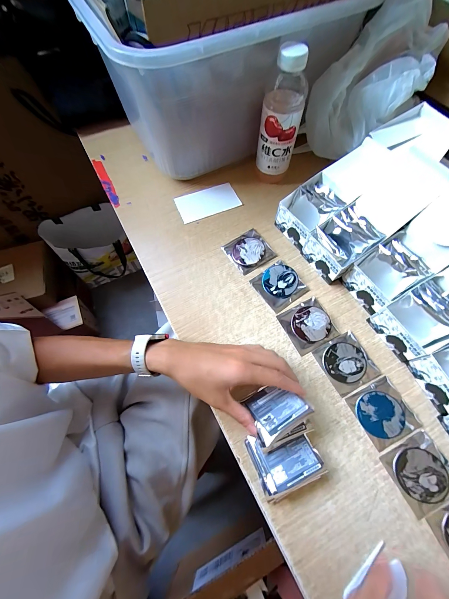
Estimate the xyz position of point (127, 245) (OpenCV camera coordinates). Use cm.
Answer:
(-44.4, -24.6, 116.0)

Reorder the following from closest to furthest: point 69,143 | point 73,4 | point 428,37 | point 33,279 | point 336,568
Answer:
point 336,568 → point 428,37 → point 73,4 → point 69,143 → point 33,279

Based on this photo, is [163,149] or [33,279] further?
[33,279]

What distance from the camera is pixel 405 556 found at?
0.280 m

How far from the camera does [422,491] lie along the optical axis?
0.299 metres

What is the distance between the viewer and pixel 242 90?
15.60 inches

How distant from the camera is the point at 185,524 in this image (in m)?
0.903

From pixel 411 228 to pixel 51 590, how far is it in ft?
1.850

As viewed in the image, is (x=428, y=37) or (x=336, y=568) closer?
(x=336, y=568)

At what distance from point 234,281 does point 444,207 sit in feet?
0.968

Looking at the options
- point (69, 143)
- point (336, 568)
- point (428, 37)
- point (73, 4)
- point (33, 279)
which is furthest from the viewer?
point (33, 279)

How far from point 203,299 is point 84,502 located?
30.4cm

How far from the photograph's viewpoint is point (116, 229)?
1.090m

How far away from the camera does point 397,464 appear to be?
12.36 inches

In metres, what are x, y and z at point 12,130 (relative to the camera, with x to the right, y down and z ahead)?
(-0.716, -0.568, 0.855)

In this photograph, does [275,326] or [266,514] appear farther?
[275,326]

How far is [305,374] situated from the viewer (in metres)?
0.362

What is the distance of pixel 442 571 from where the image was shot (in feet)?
0.903

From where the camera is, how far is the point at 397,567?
274 millimetres

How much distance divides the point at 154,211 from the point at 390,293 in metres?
0.439

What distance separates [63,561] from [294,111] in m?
0.606

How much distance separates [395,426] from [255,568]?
439 mm

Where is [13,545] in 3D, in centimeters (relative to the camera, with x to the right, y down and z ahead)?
(-17.4, 20.2, 20.9)
